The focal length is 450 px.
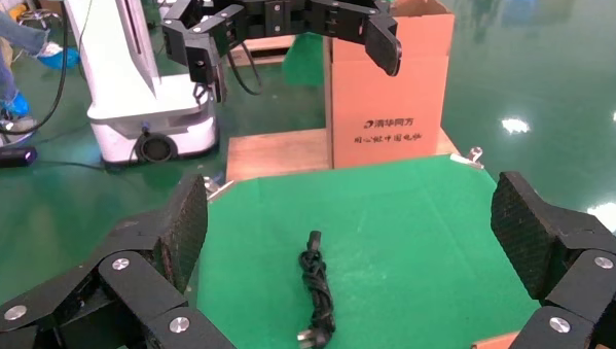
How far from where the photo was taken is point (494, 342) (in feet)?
1.849

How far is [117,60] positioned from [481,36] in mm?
2321

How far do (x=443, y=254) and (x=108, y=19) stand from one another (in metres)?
1.737

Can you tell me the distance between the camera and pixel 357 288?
27.92 inches

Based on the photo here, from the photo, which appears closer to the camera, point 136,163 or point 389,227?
point 389,227

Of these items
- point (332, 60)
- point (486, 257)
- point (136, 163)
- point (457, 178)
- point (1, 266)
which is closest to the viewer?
point (486, 257)

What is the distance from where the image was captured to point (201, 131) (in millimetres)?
2178

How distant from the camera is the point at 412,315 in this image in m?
0.664

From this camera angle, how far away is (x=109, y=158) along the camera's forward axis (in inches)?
86.70

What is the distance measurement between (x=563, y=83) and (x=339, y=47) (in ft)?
5.511

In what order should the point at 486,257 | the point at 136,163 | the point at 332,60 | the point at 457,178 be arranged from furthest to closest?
1. the point at 136,163
2. the point at 332,60
3. the point at 457,178
4. the point at 486,257

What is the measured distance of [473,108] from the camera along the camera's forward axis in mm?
2260

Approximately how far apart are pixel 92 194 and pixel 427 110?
1531 mm

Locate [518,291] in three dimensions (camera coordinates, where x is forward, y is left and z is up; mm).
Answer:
(684, -326, -181)

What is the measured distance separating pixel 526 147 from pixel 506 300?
4.877 feet

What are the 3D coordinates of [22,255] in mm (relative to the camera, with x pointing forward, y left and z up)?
(1774, 1109, -314)

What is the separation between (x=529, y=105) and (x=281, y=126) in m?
1.293

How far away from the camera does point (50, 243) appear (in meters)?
1.823

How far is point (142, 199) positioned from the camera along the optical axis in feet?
6.650

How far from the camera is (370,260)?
75.4cm

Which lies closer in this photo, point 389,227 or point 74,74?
point 389,227

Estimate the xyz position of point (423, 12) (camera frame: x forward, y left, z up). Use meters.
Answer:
(1.477, -0.386, 0.542)
